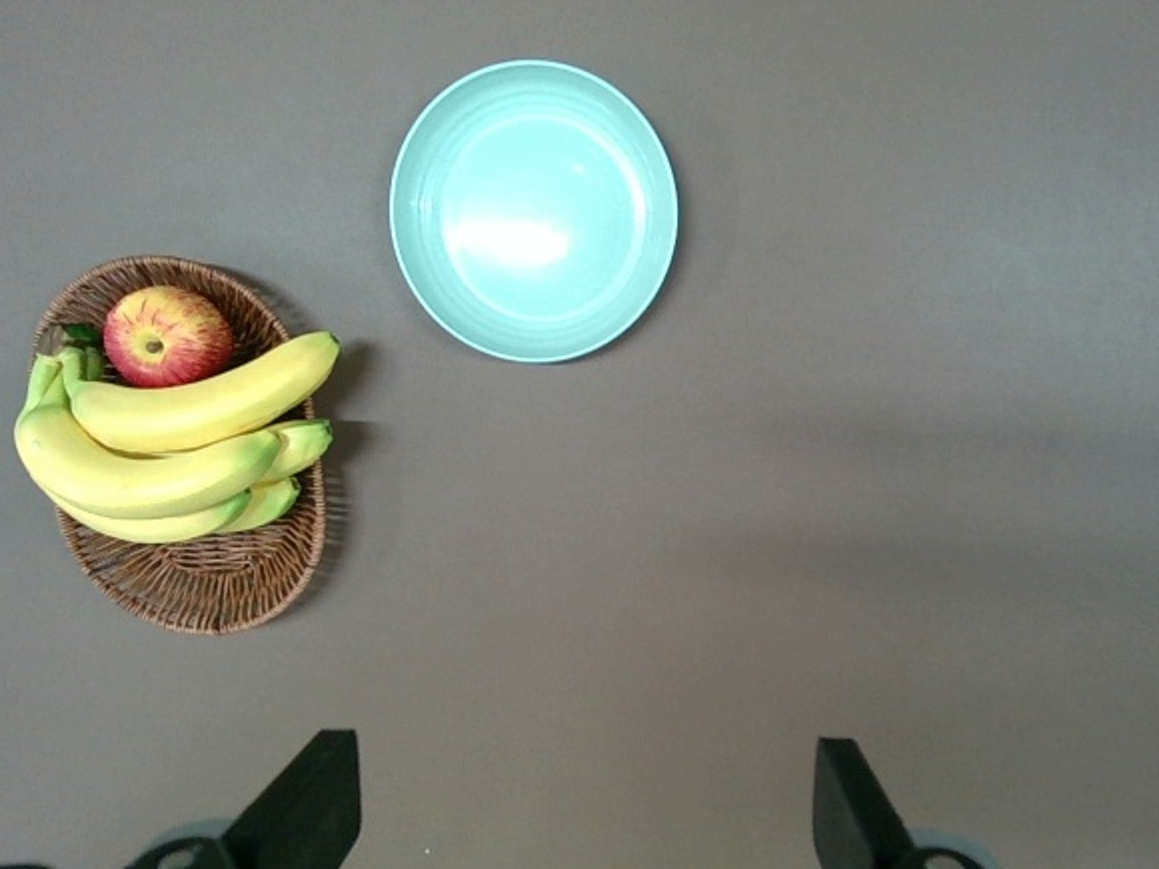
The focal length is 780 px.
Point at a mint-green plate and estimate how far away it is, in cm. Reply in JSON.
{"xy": [536, 214], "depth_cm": 54.6}
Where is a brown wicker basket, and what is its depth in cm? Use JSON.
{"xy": [216, 584], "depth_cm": 60.1}
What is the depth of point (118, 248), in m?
0.560
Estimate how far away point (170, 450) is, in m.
0.503
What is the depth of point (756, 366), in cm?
57.1
